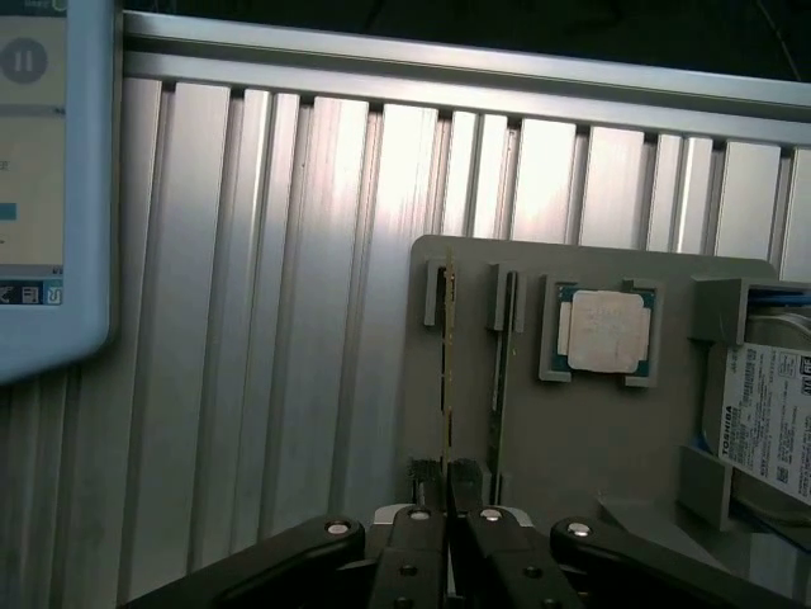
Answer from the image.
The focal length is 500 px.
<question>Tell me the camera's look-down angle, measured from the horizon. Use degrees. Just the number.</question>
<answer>89</answer>
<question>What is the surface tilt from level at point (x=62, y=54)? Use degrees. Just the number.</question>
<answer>6</answer>
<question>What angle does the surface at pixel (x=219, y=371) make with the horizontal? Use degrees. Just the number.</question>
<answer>0</answer>
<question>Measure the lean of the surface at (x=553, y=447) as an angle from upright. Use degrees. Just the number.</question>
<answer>89</answer>
